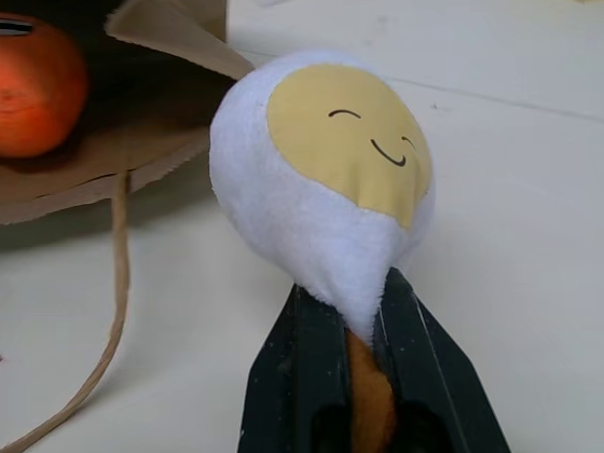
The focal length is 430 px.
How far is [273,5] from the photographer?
333mm

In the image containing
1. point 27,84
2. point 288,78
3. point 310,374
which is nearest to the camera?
point 310,374

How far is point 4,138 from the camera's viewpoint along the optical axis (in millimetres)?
153

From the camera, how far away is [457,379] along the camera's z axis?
0.062m

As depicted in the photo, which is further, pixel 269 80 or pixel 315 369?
pixel 269 80

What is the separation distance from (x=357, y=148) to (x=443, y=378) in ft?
0.142

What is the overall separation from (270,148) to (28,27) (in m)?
0.141

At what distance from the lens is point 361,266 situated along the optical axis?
0.071 meters

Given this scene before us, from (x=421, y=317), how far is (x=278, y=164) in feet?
0.122

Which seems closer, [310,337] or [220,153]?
[310,337]

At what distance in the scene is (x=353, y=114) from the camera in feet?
0.284

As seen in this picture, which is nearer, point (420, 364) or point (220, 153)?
point (420, 364)

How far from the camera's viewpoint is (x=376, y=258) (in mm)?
73

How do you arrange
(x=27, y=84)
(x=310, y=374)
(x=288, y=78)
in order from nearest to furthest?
(x=310, y=374) → (x=288, y=78) → (x=27, y=84)

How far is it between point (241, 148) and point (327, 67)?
1.10 inches

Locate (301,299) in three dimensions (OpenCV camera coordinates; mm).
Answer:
(0, 13, 75)

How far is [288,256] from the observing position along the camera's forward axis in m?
0.079

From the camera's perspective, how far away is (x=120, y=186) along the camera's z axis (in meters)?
0.159

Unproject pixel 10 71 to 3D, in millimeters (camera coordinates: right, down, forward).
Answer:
(-103, -55, 149)

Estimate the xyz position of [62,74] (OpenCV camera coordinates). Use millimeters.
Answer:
(-92, -58, 161)

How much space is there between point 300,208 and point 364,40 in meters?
0.259

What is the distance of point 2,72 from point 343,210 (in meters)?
0.144

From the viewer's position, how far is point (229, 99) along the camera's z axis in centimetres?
9.5
